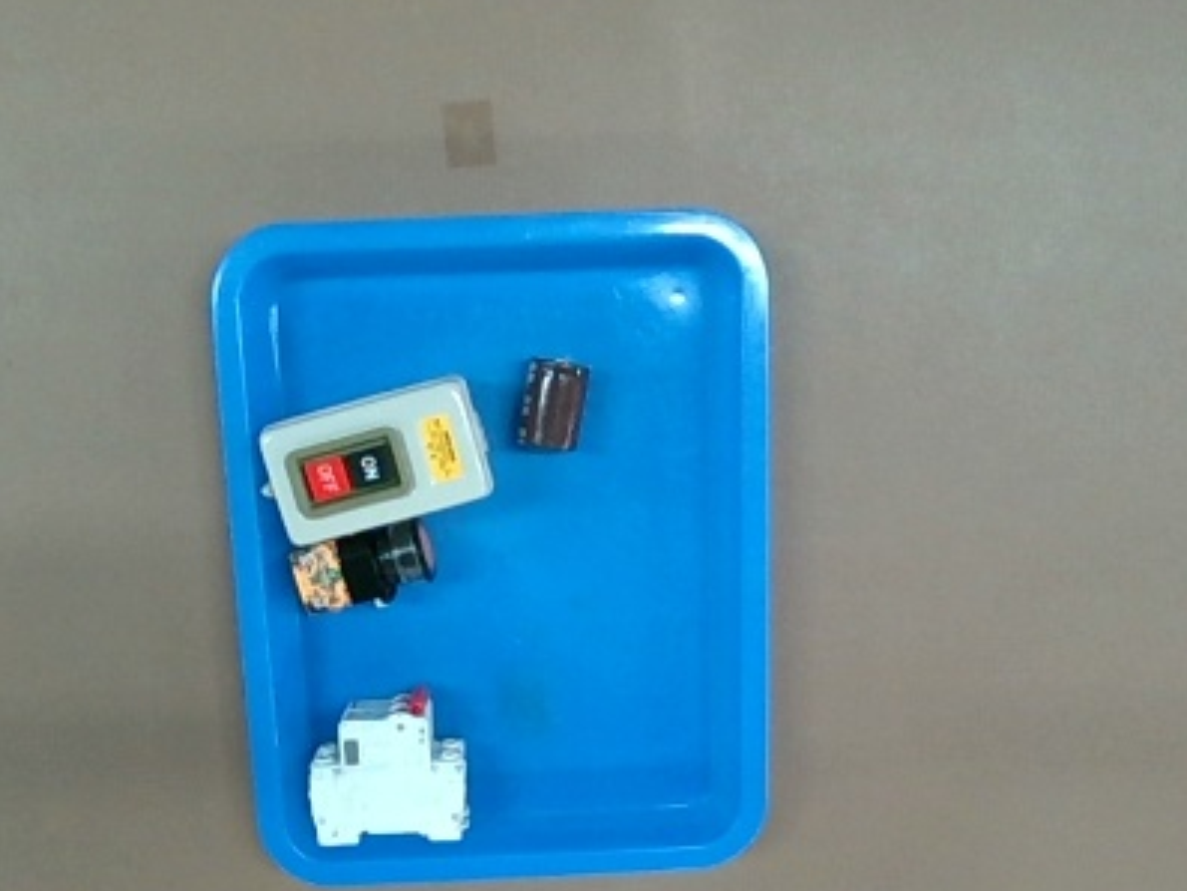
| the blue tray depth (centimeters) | 61 |
